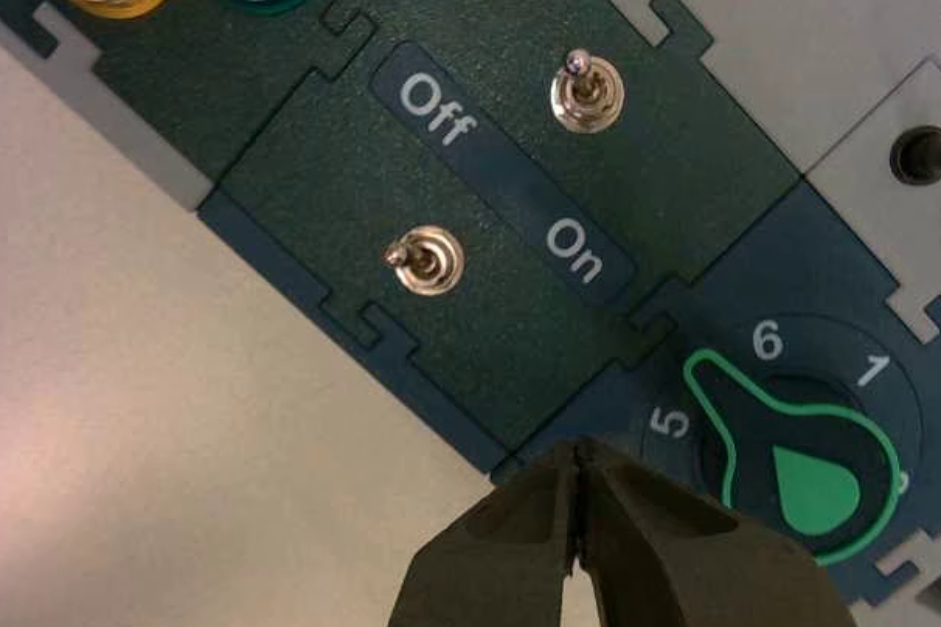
In reality, the green teardrop knob at (x=802, y=472) is 0.8in wide.
The distance between the camera and the green teardrop knob at (x=802, y=472) comes out to 6.0in.
